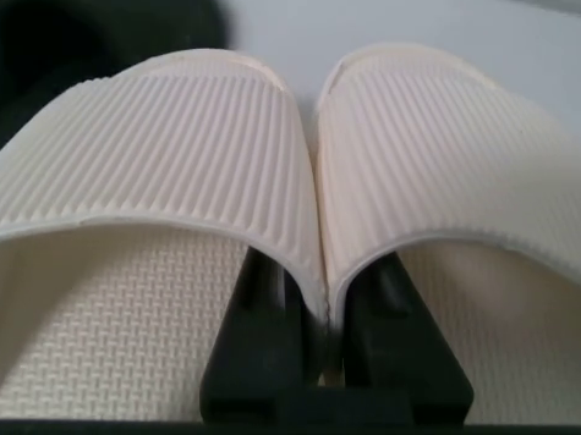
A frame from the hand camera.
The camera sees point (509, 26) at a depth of 311 mm.
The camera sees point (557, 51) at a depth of 307 mm.
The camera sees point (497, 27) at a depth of 313 mm.
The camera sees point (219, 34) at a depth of 289 mm.
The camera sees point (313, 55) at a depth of 293 mm.
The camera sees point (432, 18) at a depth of 318 mm.
